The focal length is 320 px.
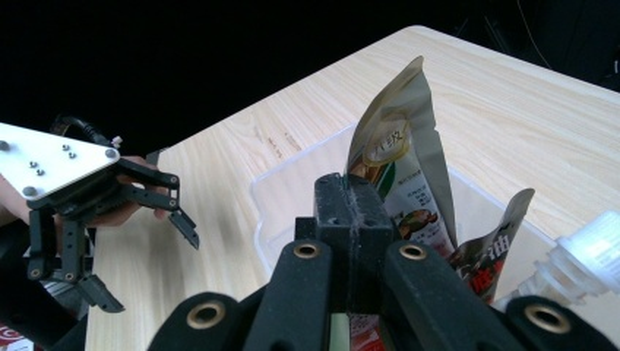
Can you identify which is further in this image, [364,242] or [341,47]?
[341,47]

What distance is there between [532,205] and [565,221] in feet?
0.084

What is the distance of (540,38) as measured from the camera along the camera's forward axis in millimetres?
1175

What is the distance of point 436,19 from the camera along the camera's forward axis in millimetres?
1217

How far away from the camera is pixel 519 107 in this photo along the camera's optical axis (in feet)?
1.193

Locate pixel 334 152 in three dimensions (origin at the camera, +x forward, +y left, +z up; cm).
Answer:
(27.8, -2.1, 2.0)

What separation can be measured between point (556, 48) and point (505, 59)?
3.279ft

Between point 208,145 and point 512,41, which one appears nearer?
point 208,145

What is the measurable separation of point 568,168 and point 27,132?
0.442 meters

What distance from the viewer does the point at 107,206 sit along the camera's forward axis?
281mm

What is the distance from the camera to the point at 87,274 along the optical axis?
0.258 metres

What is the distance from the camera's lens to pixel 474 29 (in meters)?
1.294

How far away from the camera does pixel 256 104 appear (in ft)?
1.743

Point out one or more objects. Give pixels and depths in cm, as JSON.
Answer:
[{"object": "bin", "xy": [282, 182], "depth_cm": 27.1}]

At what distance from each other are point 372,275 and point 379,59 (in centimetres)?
50.4

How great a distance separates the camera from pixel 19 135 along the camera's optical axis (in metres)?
0.213

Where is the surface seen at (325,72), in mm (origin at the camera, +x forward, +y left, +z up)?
(543, -26, 176)

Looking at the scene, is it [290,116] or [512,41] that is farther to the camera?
[512,41]
